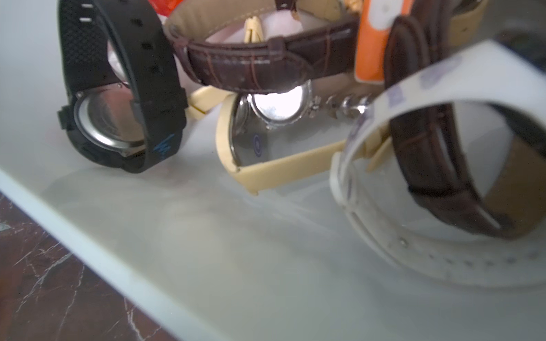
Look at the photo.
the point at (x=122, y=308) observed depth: 14.4 centimeters
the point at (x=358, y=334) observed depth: 6.7 centimeters
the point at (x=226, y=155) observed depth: 9.0 centimeters
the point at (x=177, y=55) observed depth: 8.4 centimeters
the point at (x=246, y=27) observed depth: 10.2 centimeters
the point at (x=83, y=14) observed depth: 9.5 centimeters
